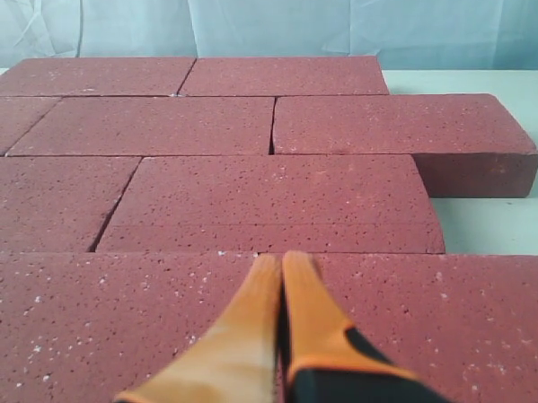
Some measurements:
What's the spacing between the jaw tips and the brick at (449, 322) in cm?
16.7

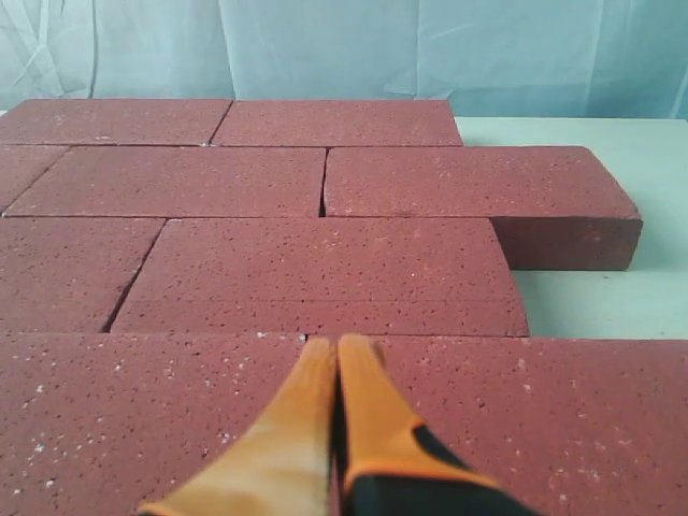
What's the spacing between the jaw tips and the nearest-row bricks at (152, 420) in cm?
16.6

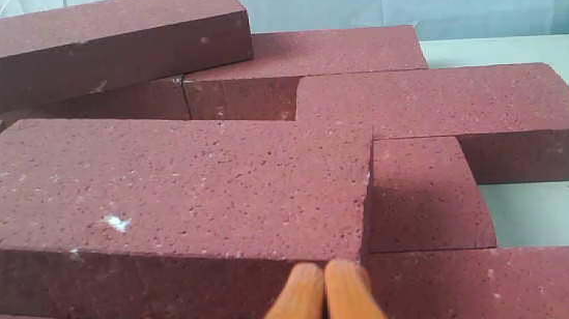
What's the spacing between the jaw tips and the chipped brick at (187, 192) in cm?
16.4

